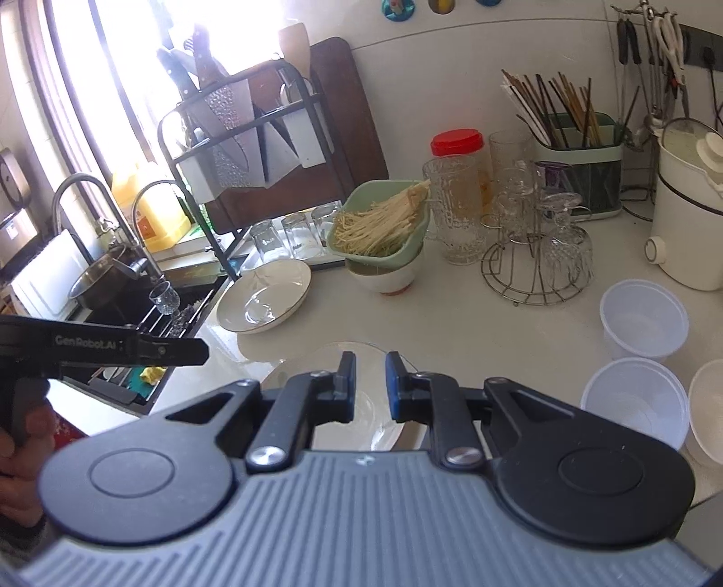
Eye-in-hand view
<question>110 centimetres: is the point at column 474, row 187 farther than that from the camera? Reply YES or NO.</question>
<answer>NO</answer>
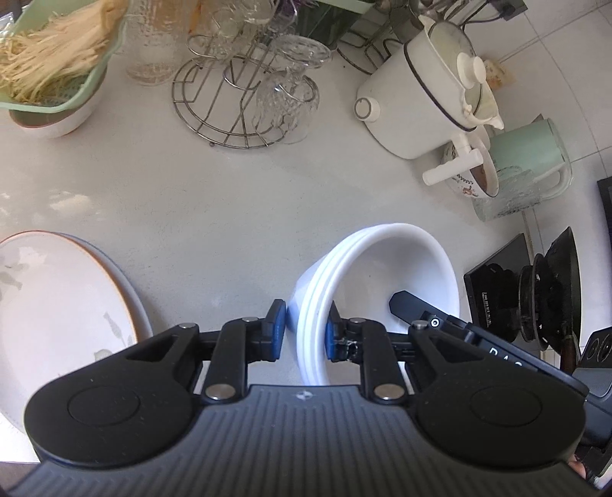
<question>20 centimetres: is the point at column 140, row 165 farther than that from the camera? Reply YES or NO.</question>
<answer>YES</answer>
